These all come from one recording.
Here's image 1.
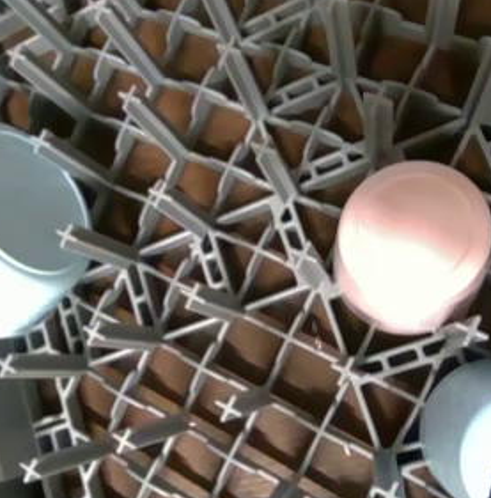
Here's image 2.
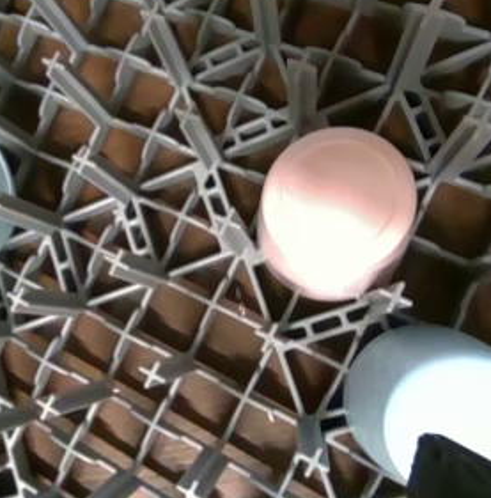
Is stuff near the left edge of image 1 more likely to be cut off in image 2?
Yes
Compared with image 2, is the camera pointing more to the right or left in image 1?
Left
